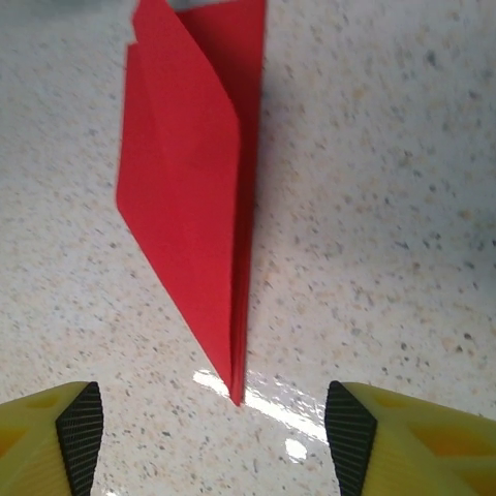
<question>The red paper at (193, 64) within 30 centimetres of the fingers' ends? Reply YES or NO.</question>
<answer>YES.</answer>
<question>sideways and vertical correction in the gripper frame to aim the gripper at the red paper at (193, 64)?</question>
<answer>Left: 0.9 centimetres / up: 6.8 centimetres.</answer>
